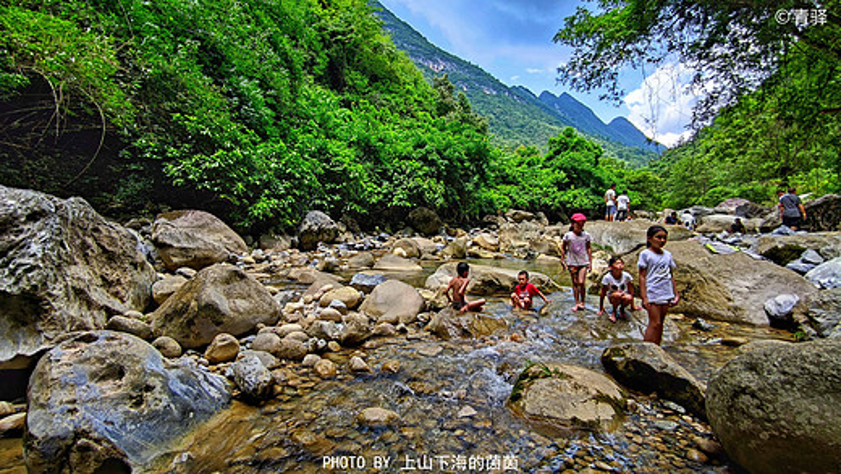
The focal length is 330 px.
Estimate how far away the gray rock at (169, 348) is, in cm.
359.1
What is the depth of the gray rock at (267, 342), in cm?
398.8
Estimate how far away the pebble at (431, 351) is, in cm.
437.9
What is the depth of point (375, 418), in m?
2.857
